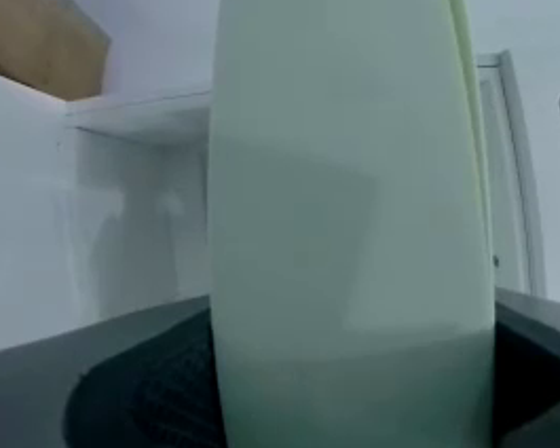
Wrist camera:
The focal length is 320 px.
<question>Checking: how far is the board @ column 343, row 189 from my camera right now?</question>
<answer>Approx. 3.2 inches</answer>
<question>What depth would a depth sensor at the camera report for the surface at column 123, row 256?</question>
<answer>Approx. 17.0 inches</answer>
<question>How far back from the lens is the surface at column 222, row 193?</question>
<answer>Approx. 3.5 inches</answer>
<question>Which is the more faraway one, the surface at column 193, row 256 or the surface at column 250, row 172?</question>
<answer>The surface at column 193, row 256</answer>
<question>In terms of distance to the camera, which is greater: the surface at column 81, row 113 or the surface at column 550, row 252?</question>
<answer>The surface at column 81, row 113</answer>
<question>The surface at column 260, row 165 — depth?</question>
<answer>Approx. 3.4 inches</answer>
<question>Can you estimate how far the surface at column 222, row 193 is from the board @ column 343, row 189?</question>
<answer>Approx. 1.3 inches</answer>
